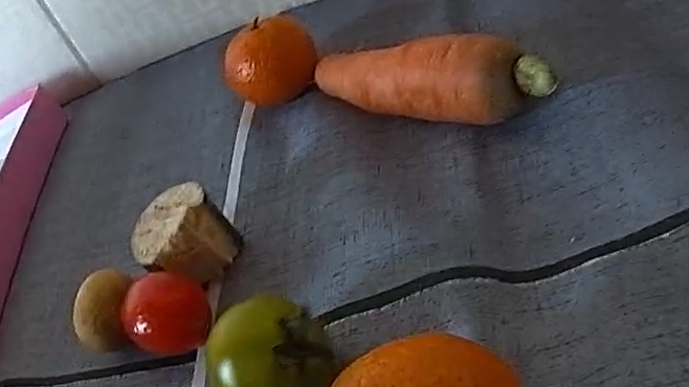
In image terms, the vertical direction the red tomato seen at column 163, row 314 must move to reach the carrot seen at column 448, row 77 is up.
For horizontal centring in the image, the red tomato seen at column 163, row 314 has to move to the right.
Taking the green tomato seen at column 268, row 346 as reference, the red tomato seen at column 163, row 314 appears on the left side in the photo.
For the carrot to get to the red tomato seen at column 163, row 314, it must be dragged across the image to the left.
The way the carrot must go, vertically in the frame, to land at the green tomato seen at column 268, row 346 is down.
